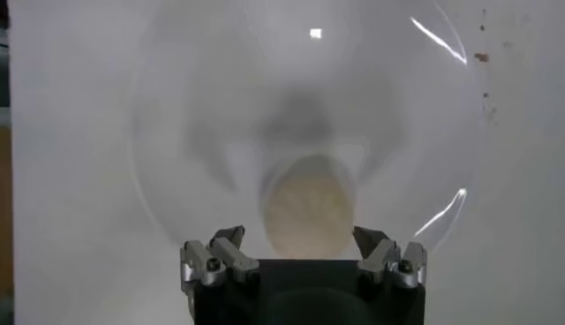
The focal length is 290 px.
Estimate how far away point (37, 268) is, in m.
0.26
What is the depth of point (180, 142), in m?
0.26
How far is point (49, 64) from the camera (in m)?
0.26
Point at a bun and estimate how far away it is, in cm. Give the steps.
Location: (307, 207)
Edges: (264, 217), (352, 217)
Apparent size = 352 - 264 = 88 px
Physical size ~ 8.4 cm
Distance from the camera = focal length * physical size / apparent size = 290 * 8.4 / 88 = 27.7 cm
